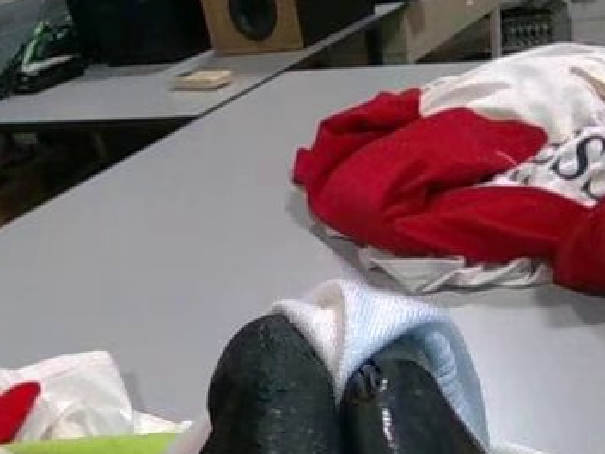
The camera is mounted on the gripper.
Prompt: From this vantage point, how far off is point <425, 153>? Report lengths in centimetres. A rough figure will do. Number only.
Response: 57

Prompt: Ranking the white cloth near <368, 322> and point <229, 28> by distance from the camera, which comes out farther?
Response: point <229, 28>

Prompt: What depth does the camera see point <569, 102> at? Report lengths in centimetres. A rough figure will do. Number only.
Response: 66

